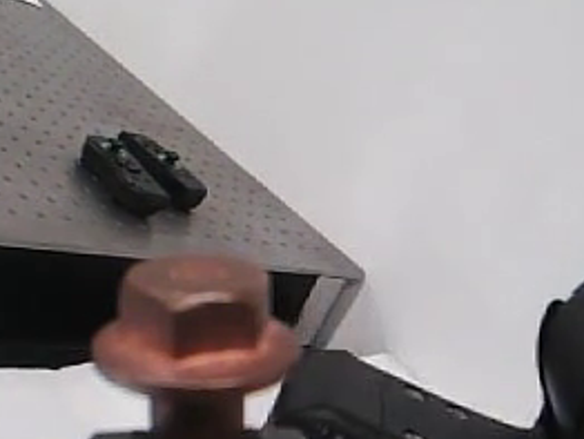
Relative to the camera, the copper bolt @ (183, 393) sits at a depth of 0.092 m.
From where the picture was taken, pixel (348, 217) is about 1.009 m away.
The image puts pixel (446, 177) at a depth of 0.945 m.
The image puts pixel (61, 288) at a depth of 0.733 m.
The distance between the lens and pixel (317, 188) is 1.036 m.
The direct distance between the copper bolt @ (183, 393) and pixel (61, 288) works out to 0.658 m.
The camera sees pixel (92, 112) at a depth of 1.010 m.
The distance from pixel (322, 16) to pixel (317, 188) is 0.161 m.
